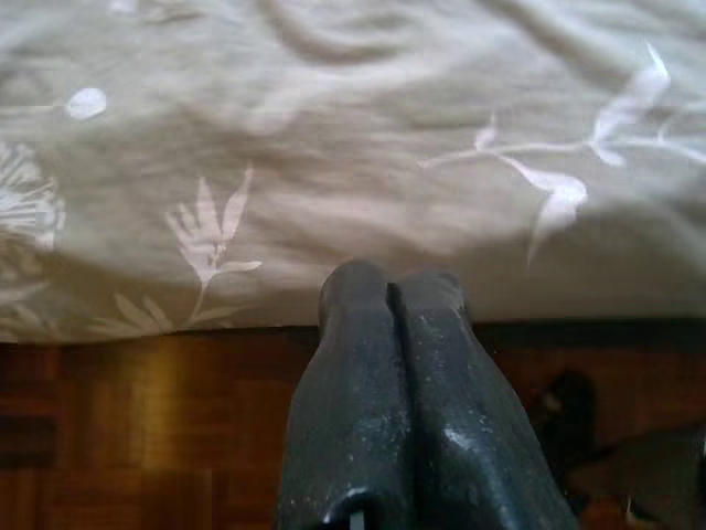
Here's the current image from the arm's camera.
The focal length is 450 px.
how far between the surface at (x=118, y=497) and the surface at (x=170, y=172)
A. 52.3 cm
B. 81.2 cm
B. 81.2 cm
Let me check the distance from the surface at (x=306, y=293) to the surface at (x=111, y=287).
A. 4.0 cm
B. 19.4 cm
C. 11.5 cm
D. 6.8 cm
C. 11.5 cm
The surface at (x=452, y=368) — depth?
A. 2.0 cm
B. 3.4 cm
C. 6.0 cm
C. 6.0 cm
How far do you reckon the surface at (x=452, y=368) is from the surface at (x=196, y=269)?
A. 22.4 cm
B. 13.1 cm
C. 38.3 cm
A. 22.4 cm
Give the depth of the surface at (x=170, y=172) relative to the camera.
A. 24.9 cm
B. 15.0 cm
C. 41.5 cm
A. 24.9 cm
